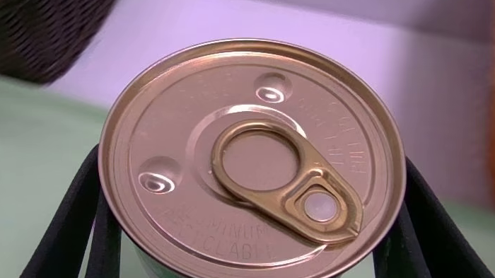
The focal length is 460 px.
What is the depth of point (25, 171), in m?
0.270
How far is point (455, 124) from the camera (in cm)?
28.6
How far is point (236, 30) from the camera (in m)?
0.352
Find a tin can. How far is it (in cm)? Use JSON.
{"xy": [254, 176], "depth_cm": 10.1}
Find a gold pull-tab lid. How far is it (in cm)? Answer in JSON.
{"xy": [314, 204], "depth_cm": 9.6}
